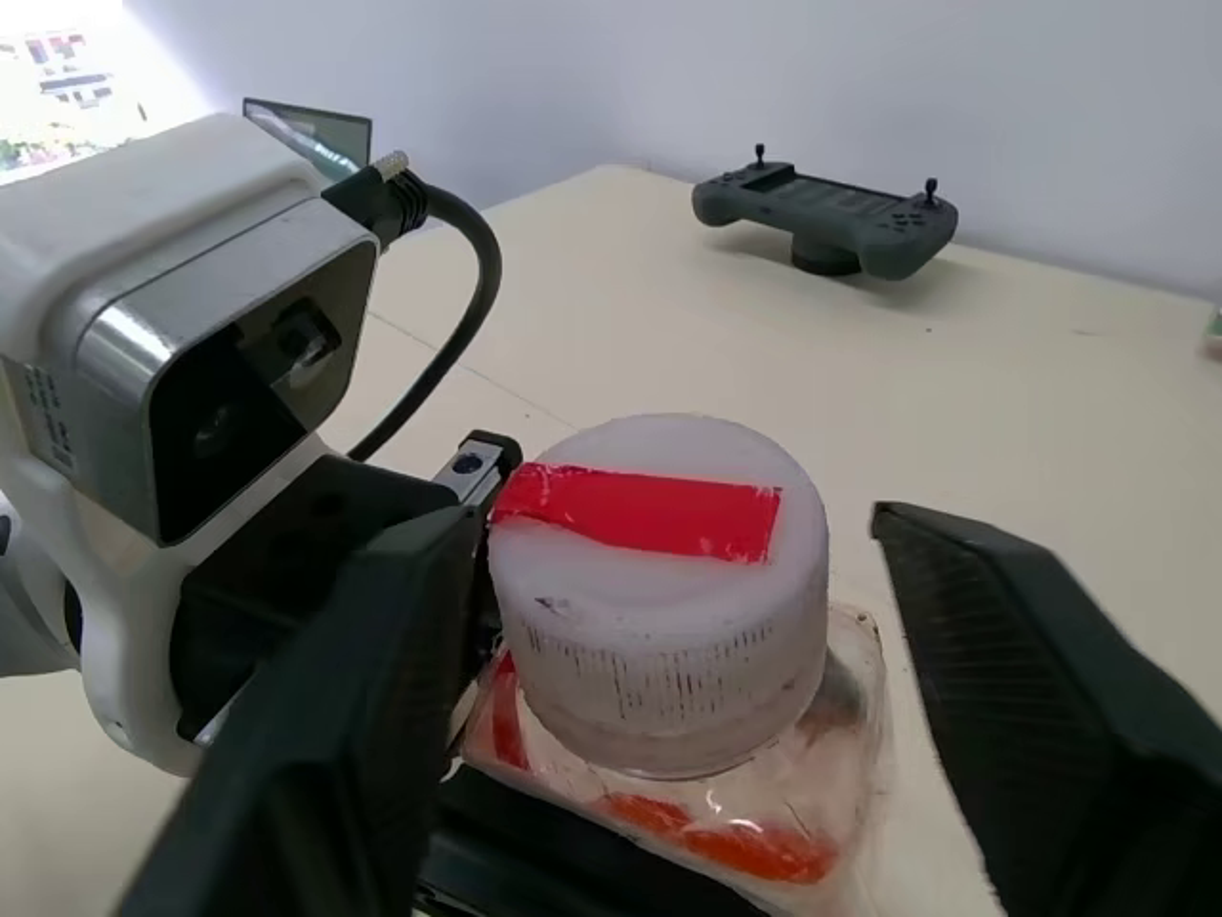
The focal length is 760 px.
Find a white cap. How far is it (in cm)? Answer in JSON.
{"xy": [663, 663], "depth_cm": 8.4}
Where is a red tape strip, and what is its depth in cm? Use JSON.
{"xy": [680, 516], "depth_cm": 9.5}
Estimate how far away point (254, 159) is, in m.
0.101
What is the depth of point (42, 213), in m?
0.084
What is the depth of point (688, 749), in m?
0.093
